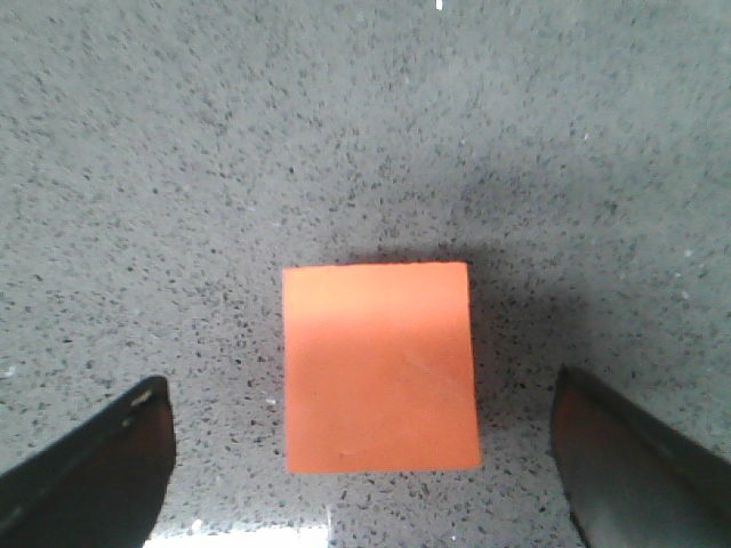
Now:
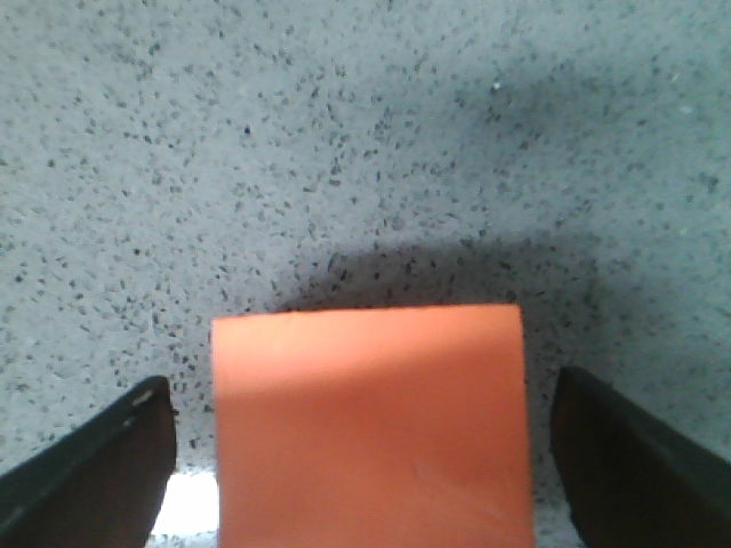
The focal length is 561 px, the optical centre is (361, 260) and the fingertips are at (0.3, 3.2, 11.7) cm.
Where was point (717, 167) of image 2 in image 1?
[616, 196]
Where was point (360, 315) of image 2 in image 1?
[371, 268]
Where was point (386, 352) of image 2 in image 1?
[386, 290]
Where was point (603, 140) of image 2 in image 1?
[537, 179]
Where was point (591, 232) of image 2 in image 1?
[529, 240]
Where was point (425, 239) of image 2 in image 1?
[413, 243]
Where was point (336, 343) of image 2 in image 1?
[357, 284]
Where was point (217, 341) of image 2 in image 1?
[285, 283]
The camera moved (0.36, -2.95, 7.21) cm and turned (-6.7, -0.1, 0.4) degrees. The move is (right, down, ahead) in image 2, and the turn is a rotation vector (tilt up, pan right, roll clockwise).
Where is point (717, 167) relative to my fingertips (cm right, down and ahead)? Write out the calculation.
Same point in image 1: (616, 196)
Lens distortion: small
Without the rotation = (616, 196) rotated by (6.7, 0.1, -0.4) degrees = (622, 126)
Disparity in x = 622 − 717 = -95 px
Pixels from centre = 622 − 361 = 261 px
Depth = (focal length × move right − pixels from centre × move ahead) / disparity = (561 × 0.36 − 261 × 7.21) / (-95) = (201.96 − 1881.81) / (-95) = -1679.85 / (-95) = 17.7 cm
Right of the camera = (x − centre x) × depth / focal length = (717 − 361) × 17.7 / 561 = 11.2 cm
Down from the camera = (y − centre y) × depth / focal length = (167 − 260) × 17.7 / 561 = -2.9 cm
From the fingertips = (right, down, depth) − fingertips = (11.2, -2.9, 17.7) − (0.3, 3.2, 11.7) = (10.9, -6.1, 6.0) cm
Is that point where the fingertips would close? no
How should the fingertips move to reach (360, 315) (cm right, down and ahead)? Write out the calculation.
Same point in image 1: (371, 268)
Lens distortion: small
Without the rotation = (371, 268) rotated by (6.7, 0.1, -0.4) degrees = (372, 202)
Disparity in y = 202 − 315 = -113 px
Pixels from centre = 202 − 260 = -58 px
Depth = (focal length × move down − pixels from centre × move ahead) / disparity = (561 × (-2.95) − (-58) × 7.21) / (-113) = (-1654.95 − (-418.18)) / (-113) = -1236.77 / (-113) = 10.9 cm
Right of the camera = (x − centre x) × depth / focal length = (360 − 361) × 10.9 / 561 = 0.0 cm
Down from the camera = (y − centre y) × depth / focal length = (315 − 260) × 10.9 / 561 = 1.1 cm
From the fingertips = (right, down, depth) − fingertips = (0.0, 1.1, 10.9) − (0.3, 3.2, 11.7) = (-0.3, -2.1, -0.8) cm
Is that point where the fingertips would close? no
